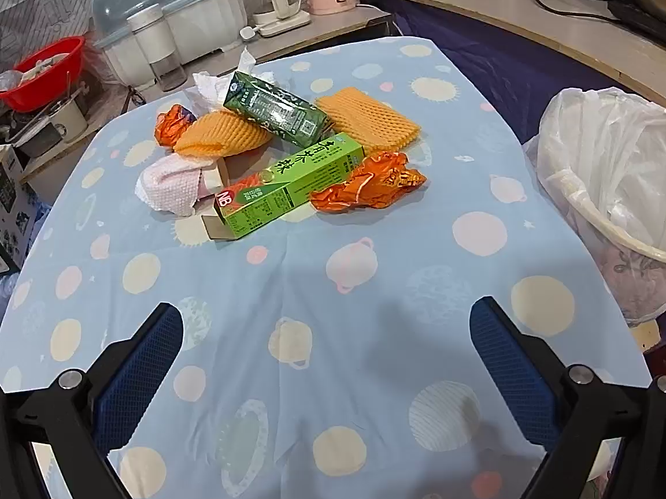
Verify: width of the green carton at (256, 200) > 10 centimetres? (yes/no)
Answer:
no
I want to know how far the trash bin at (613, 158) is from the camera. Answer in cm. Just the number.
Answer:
35.1
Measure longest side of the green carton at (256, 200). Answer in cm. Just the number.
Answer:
16.7
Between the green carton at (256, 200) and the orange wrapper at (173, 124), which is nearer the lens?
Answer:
green carton
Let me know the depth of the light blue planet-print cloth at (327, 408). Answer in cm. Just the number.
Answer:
20.4
